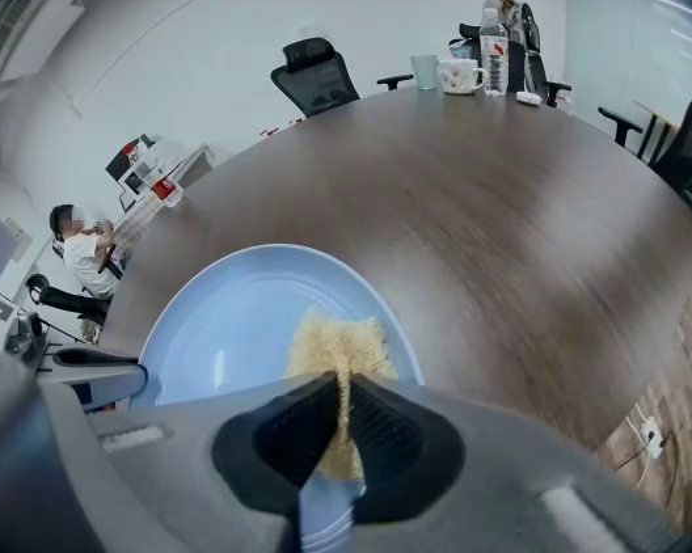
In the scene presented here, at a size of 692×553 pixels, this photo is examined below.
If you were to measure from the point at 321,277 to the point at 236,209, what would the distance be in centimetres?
25.1

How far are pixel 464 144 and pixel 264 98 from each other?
2.45 meters

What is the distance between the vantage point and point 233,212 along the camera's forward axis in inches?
11.50

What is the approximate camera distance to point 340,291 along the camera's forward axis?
0.14 meters

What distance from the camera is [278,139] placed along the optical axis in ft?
1.55

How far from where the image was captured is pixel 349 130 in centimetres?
35.9

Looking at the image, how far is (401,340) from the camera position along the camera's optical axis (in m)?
0.12

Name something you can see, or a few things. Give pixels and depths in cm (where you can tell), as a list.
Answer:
- yellow sponge (332, 355): 12.6 cm
- bottle (488, 38)
- cup (458, 74)

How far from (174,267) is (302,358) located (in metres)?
0.29

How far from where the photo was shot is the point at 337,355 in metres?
0.13

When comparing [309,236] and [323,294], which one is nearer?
[323,294]

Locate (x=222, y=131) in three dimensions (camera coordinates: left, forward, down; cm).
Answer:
(139.1, 172.8, -165.6)

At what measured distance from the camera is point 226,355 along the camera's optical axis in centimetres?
15.1

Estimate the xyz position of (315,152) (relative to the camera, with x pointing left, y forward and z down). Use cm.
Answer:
(5.6, 33.4, -23.2)

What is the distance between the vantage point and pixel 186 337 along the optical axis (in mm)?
161

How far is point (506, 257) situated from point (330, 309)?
0.475 ft

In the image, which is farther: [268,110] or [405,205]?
[268,110]

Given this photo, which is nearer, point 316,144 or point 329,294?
point 329,294
